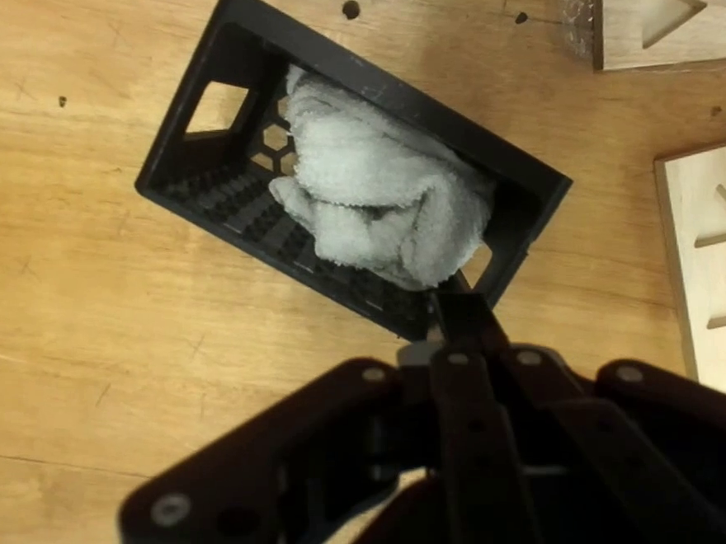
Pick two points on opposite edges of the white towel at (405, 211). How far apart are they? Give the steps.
Physical span ≈ 8.3 cm
Edges: (297, 156), (477, 248)
Span in the image = √((477 − 297)² + (248 − 156)²) = 202 px
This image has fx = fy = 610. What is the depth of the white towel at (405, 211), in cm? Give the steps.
Distance from the camera = focal length × physical span / span in the image = 610 × 8.3 / 202 = 25.1 cm
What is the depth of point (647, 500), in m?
0.079
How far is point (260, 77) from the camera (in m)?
0.292
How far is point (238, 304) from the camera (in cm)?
36.2
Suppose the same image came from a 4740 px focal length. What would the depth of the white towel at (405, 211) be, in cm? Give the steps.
Distance from the camera = focal length × physical span / span in the image = 4740 × 8.3 / 202 = 194.8 cm
